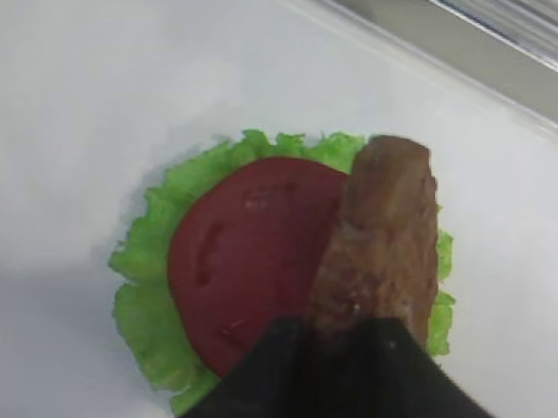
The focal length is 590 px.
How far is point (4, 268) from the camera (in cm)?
22.3
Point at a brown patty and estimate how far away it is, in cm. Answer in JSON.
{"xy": [378, 268], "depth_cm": 11.9}
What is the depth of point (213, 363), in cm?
20.5
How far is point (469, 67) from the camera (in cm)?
23.1
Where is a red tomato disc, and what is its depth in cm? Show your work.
Location: (247, 246)
Opposite edges: (207, 365), (278, 157)
Size in the image = √((278 - 207)² + (365 - 157)²) = 220 px
True size ≈ 7.5 cm
Depth = focal length × true size / size in the image = 590 × 7.5 / 220 = 20.1 cm
